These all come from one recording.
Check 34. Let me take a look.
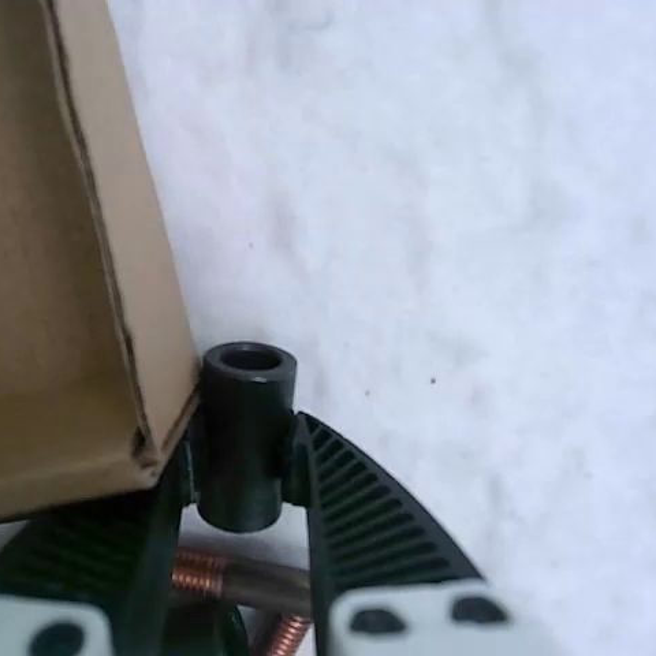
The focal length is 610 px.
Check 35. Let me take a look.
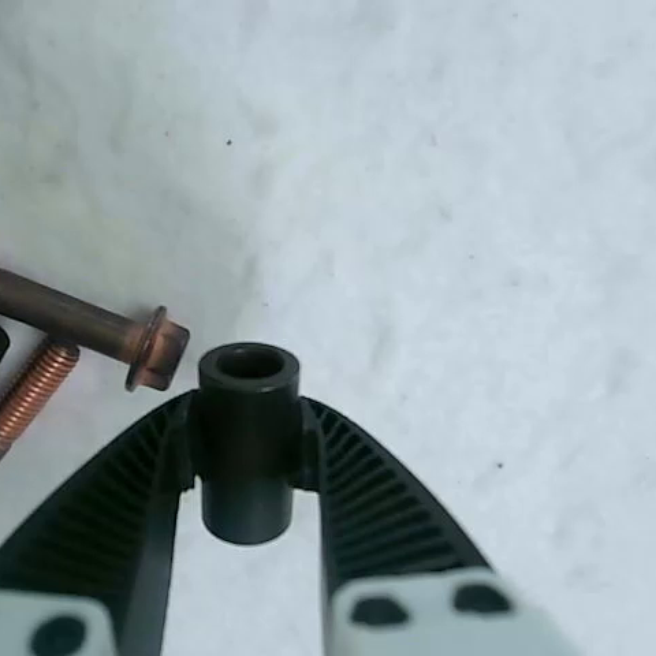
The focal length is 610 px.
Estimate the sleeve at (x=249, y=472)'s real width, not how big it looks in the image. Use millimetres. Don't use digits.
Twenty-three millimetres.

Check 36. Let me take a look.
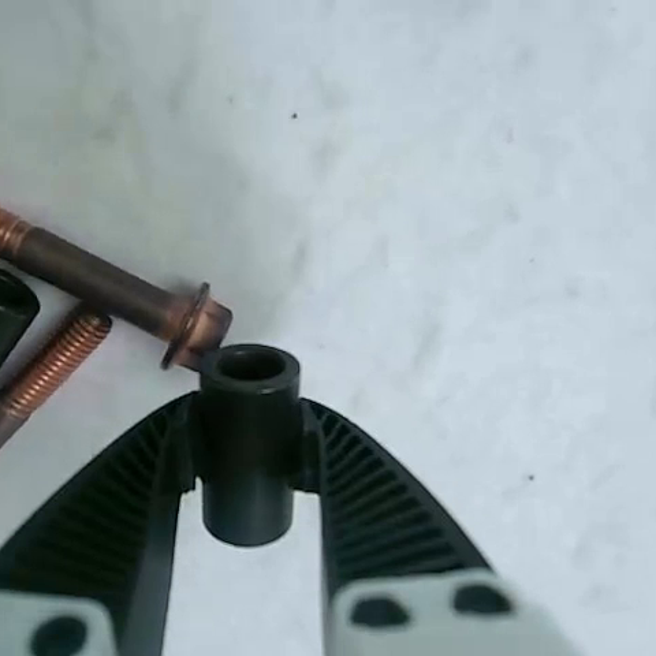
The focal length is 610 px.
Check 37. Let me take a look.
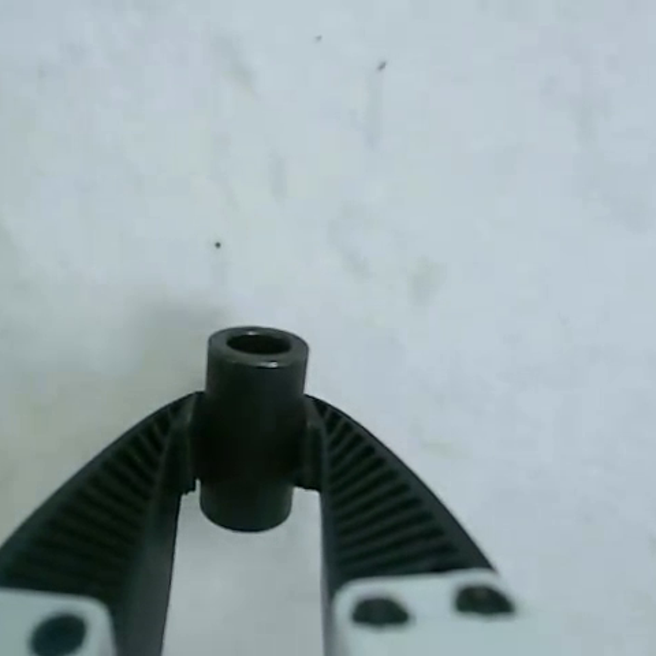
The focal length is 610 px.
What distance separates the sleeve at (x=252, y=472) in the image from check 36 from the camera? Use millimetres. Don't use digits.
One hundred eighteen millimetres.

